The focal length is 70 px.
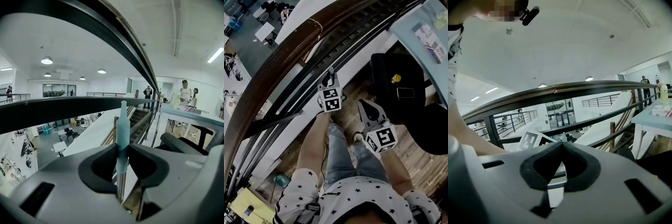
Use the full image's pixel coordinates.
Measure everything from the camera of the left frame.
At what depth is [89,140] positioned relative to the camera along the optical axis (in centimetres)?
206.9

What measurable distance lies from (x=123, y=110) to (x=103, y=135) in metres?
2.624

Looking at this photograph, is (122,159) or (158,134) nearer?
(122,159)

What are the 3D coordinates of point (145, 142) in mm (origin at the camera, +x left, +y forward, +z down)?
(-565, 990, 540)

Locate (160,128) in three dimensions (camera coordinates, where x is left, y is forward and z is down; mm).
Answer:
(-392, 448, 141)

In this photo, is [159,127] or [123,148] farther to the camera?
[159,127]

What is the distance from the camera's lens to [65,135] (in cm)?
428.2

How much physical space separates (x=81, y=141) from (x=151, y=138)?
1897 mm

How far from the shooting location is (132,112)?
386.9cm

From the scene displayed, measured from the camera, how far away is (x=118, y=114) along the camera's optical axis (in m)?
3.084

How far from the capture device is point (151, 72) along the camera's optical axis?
0.346 metres

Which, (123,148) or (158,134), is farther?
(158,134)

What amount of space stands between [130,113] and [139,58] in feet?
12.059

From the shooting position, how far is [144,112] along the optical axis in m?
3.698

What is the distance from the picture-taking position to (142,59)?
0.712ft

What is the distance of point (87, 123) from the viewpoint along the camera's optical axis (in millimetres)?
5809

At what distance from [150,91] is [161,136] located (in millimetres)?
4268
